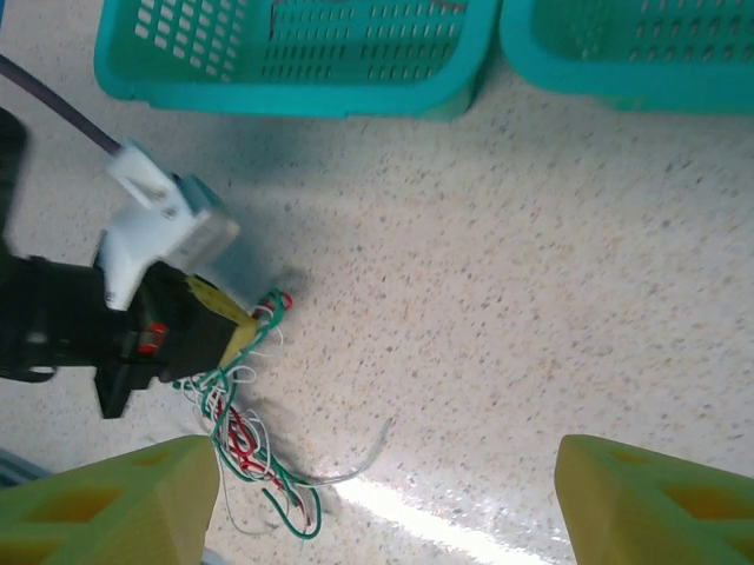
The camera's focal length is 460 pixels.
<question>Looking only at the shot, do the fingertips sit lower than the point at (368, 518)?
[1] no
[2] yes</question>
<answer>1</answer>
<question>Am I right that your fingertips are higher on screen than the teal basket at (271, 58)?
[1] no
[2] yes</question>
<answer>1</answer>
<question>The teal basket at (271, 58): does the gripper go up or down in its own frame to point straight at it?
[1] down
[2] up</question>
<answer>2</answer>
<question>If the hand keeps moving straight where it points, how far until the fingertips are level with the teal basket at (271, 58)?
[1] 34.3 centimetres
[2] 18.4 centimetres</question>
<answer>1</answer>
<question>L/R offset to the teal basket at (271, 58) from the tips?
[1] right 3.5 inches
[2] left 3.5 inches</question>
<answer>2</answer>
